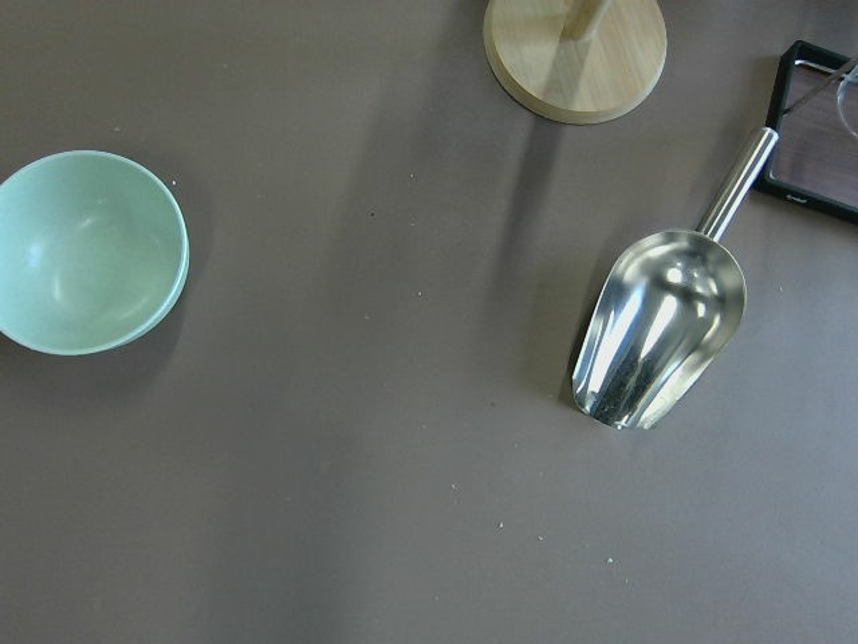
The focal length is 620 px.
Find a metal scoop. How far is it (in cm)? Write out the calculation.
Position in the image: (668, 311)
Edges: (642, 240), (739, 321)
Span in the image = √((739 − 642)² + (321 − 240)²) = 126 px
True span ≈ 8.8 cm
Distance from the camera = focal length × true span / span in the image = 620 × 8.8 / 126 = 43.3 cm
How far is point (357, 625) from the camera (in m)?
0.415
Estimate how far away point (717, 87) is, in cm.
51.0
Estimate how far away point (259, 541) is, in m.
0.420
